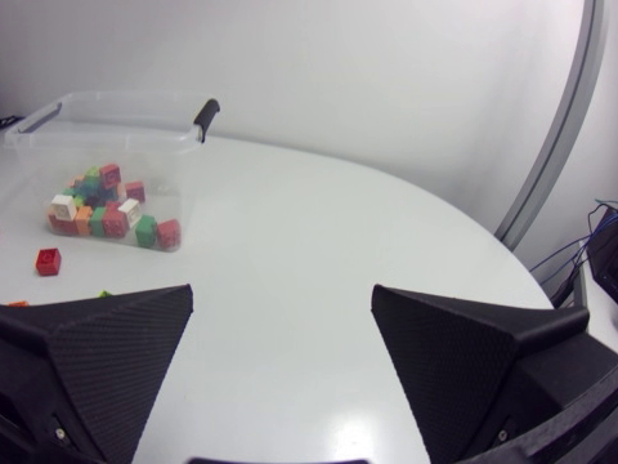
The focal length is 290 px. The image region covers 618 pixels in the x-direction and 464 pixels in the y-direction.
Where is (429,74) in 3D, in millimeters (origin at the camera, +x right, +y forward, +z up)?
(302, 597, 377)

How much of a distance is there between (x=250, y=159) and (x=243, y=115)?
13.6cm

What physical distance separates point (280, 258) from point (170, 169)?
0.200 meters

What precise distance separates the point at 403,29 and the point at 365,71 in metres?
0.147

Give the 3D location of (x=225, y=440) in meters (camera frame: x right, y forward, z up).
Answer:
(-0.072, 0.213, -0.195)

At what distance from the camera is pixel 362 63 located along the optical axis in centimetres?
59.2

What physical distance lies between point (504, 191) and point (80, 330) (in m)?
1.026

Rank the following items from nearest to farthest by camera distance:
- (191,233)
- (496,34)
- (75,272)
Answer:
(75,272) < (191,233) < (496,34)

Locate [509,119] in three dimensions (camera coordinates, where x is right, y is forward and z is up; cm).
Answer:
(58.0, 64.8, 30.8)

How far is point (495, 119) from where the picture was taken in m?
0.654

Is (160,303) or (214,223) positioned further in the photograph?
(214,223)

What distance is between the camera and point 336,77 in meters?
0.616

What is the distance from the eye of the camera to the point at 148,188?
29.7 centimetres

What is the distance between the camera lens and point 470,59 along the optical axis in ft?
1.839

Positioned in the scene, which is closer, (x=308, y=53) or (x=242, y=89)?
(x=308, y=53)

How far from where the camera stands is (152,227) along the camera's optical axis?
1.111 ft

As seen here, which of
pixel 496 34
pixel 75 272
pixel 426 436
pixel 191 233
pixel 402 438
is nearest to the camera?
pixel 426 436

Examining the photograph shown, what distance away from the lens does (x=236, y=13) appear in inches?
20.09

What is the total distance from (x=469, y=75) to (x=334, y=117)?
381mm

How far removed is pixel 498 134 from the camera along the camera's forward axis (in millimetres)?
680

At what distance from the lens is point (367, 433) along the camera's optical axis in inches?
9.69

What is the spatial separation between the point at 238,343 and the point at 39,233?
36.6 centimetres

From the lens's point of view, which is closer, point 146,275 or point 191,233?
point 146,275
